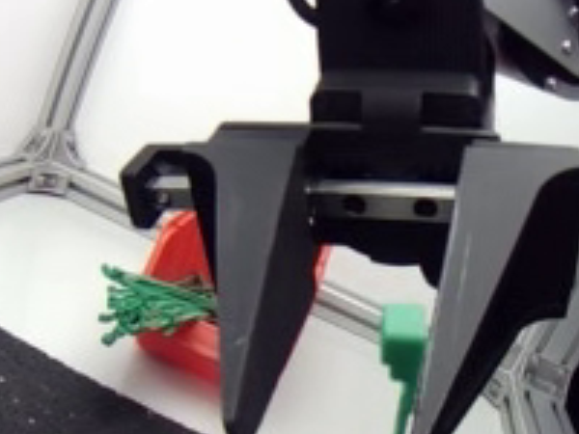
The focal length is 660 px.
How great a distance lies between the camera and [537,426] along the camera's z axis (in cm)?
66.5

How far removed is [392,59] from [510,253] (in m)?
0.07

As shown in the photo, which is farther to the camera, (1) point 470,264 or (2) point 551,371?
(2) point 551,371

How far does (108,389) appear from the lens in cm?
49.2

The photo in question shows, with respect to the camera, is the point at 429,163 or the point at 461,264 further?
the point at 429,163

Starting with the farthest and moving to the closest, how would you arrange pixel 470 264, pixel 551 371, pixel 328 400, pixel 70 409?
pixel 551 371
pixel 328 400
pixel 70 409
pixel 470 264

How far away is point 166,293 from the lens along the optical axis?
53.2 centimetres

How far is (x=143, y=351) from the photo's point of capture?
1.921 ft

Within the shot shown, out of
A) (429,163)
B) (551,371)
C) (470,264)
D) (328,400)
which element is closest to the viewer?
(470,264)

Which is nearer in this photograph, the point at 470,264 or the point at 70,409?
the point at 470,264

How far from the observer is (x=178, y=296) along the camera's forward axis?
551 millimetres

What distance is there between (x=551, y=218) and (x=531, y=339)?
0.69 meters

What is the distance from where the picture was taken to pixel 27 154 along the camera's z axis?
837 millimetres

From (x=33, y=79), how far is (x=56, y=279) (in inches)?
11.82

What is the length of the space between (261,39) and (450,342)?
0.73m

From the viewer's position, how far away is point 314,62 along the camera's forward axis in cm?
80.0

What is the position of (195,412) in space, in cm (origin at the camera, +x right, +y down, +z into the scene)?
(-8.1, 16.0, 52.8)

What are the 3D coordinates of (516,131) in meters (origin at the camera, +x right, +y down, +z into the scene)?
(0.276, -0.109, 0.769)

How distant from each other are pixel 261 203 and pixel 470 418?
63.6 centimetres

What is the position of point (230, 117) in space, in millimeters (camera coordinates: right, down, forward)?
(-77, -128, 834)

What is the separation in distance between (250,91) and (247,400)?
721 millimetres

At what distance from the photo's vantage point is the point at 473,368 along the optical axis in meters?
0.13

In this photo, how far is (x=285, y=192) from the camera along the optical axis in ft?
0.51
